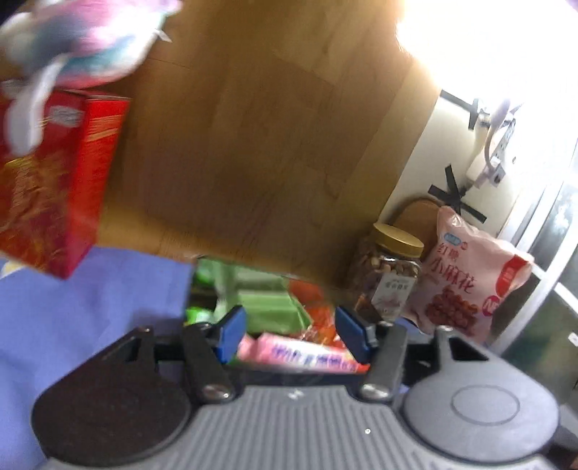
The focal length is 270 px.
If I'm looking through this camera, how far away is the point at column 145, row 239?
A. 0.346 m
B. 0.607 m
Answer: A. 0.346 m
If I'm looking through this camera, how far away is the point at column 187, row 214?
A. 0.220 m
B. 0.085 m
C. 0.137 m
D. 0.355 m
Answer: D. 0.355 m
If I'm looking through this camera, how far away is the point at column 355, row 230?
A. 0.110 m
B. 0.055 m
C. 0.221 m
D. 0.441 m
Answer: D. 0.441 m
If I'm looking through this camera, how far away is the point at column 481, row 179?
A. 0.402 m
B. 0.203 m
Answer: A. 0.402 m
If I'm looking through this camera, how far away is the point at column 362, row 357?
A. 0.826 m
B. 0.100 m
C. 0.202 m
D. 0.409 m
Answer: B. 0.100 m
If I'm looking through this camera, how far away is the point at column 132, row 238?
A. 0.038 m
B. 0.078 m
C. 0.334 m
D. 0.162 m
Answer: C. 0.334 m
